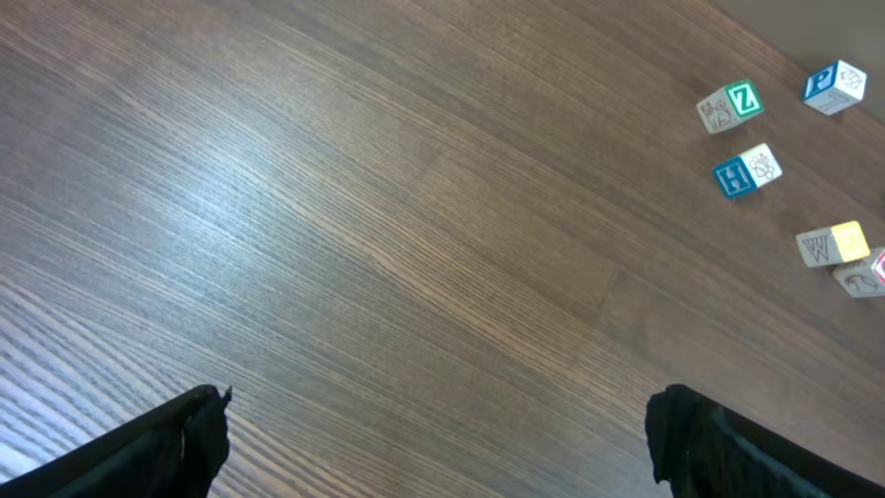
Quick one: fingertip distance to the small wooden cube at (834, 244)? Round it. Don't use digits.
forty-two centimetres

